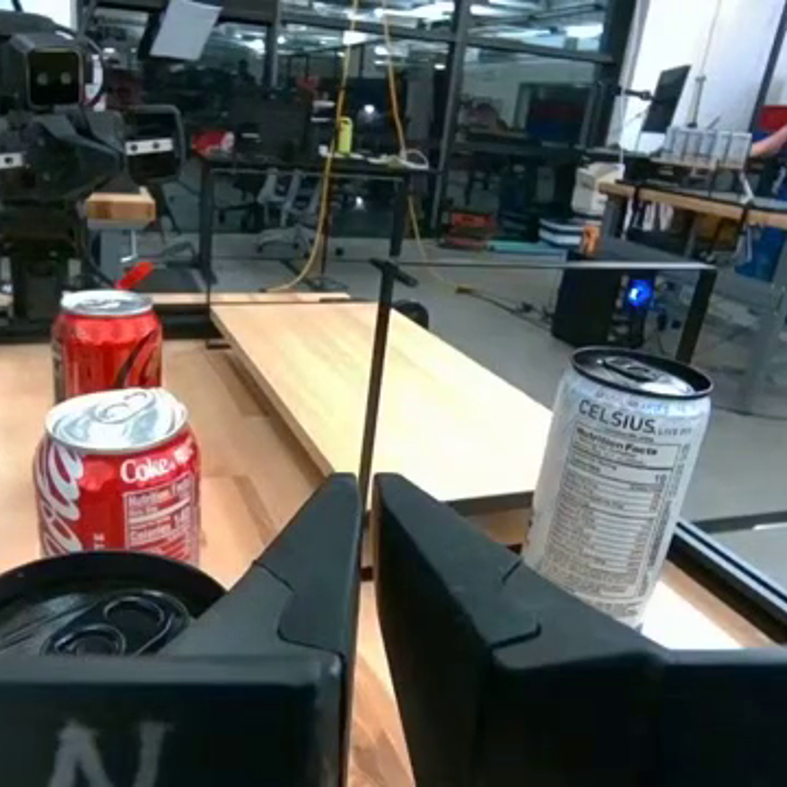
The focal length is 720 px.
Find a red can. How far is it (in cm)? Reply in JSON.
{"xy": [119, 449], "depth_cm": 25.7}
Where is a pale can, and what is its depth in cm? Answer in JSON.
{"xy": [632, 396], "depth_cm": 26.0}
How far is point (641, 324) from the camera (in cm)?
344.0
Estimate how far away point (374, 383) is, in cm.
35.2
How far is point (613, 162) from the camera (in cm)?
418.5
